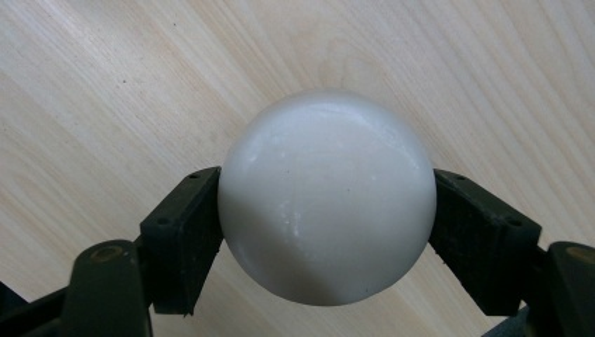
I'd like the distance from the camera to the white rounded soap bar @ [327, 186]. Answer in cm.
Approx. 7.3 cm
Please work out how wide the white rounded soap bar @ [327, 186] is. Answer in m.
Approx. 0.057 m
